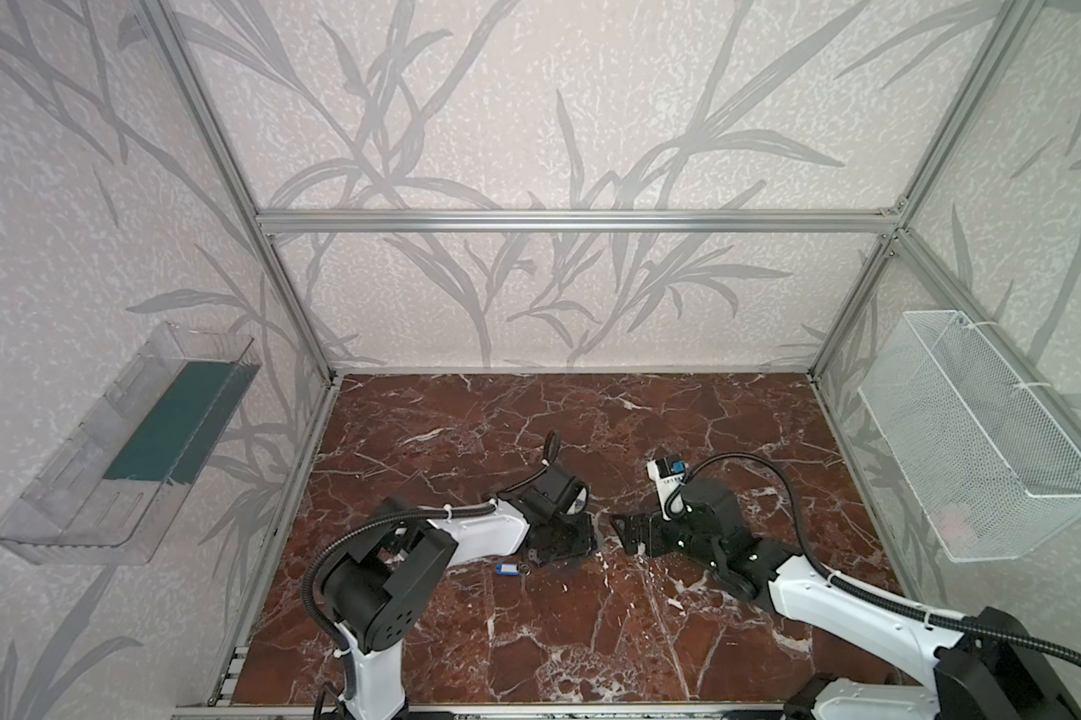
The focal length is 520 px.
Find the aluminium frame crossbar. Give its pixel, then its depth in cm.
(860, 222), 97.3 cm
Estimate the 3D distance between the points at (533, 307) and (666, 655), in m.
0.741
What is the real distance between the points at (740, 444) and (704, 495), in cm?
49.5
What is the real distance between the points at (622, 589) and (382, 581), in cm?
51.3
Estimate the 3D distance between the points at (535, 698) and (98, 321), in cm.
79.1
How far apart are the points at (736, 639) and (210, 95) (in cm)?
121.6
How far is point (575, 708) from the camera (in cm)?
78.6
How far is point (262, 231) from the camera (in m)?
0.965
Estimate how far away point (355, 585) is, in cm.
50.0
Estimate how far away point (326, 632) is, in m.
0.514
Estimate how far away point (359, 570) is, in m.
0.509
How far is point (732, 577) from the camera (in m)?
0.629
